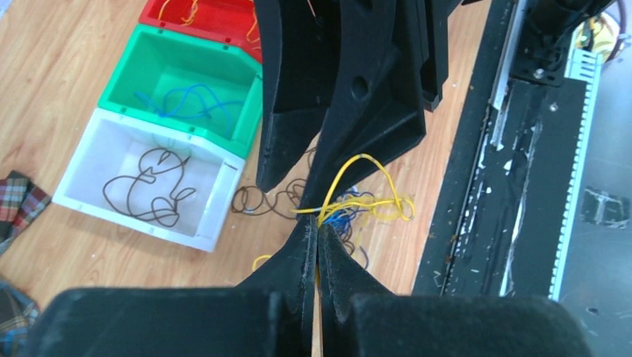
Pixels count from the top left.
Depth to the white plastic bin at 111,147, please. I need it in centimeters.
48.2 cm

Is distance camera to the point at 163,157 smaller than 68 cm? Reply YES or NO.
YES

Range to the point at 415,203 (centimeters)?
48.6 cm

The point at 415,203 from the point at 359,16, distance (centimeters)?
38.6 cm

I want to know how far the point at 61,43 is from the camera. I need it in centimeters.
56.9 cm

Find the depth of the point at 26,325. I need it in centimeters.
44.9 cm

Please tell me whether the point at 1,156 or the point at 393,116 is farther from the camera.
the point at 1,156

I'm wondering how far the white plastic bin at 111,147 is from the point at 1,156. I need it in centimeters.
18.4 cm

